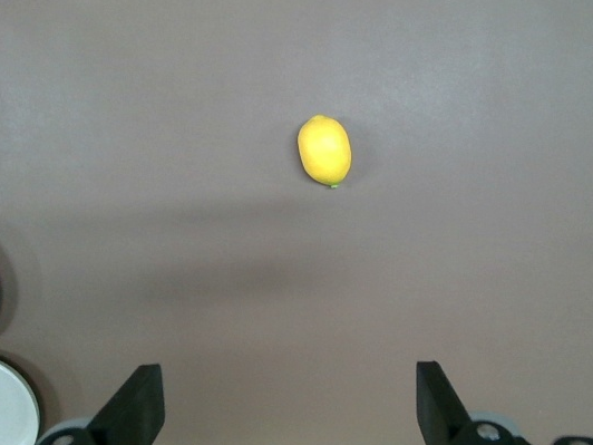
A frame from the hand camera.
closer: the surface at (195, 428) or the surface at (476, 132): the surface at (476, 132)
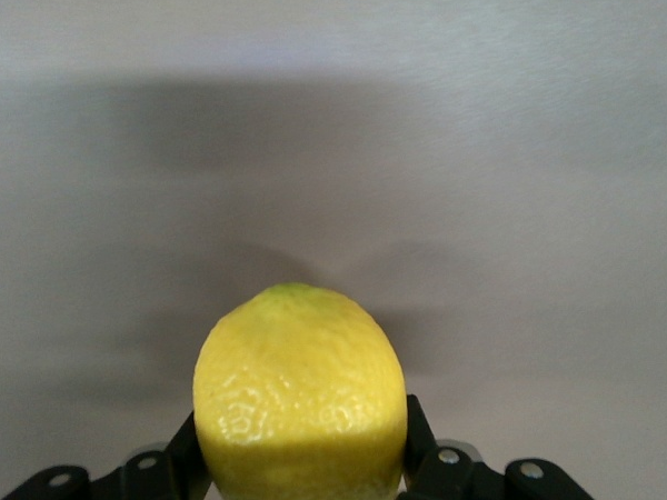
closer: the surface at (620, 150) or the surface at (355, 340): the surface at (355, 340)
